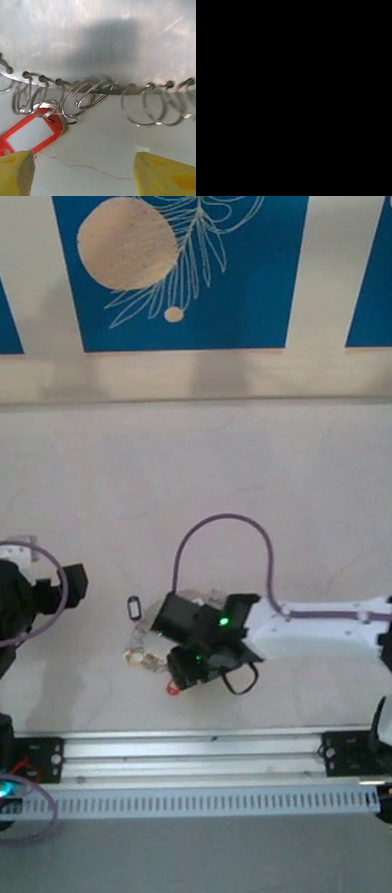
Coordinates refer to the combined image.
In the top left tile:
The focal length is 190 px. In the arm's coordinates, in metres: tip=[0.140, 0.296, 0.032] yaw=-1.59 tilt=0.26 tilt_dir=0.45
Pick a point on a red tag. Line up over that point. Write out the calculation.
Red tag: pixel (26, 138)
Going straight down, the gripper lands at: (88, 139)
Offset right in the picture ~ -0.039 m
Offset up in the picture ~ -0.002 m
Picture right, in the arm's axes = (cos(yaw), sin(yaw)) = (cos(-1.59), sin(-1.59)) = (-0.019, -1.000)
Picture up, in the arm's axes = (-sin(yaw), cos(yaw)) = (1.000, -0.019)
Move = offset right * picture right + offset up * picture up = -0.039 * (-0.019, -1.000) + (-0.002) * (1.000, -0.019) = (-0.001, 0.039) m
Goal = tip + move = (0.140, 0.296) + (-0.001, 0.039) = (0.139, 0.335) m
Length of the move = sqrt((-0.001)**2 + 0.039**2) = 0.039 m
Lined up before moving (within 0.02 m)? 0.039 >= 0.02, so no
